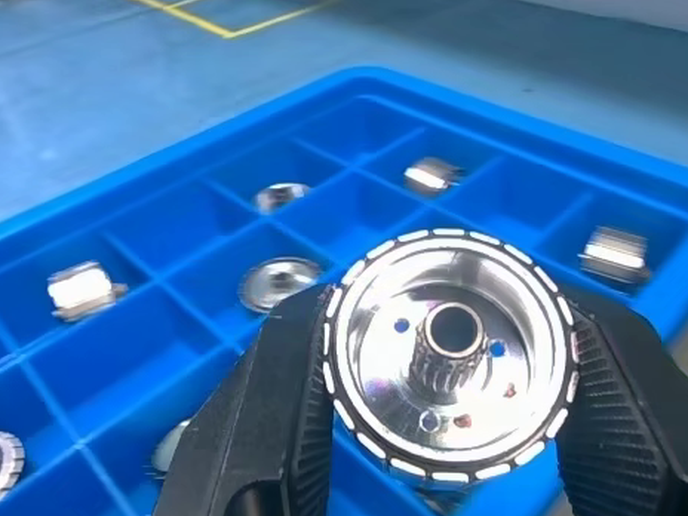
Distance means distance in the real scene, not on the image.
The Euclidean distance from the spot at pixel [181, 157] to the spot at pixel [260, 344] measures 23 cm.
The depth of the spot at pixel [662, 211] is 25 cm.
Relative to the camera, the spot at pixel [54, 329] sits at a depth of 27 cm.
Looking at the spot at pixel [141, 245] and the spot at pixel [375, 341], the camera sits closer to the spot at pixel [375, 341].
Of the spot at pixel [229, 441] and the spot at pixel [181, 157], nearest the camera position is the spot at pixel [229, 441].
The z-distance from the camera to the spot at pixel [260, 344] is 8 cm.
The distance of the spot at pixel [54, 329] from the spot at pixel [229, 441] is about 23 cm.
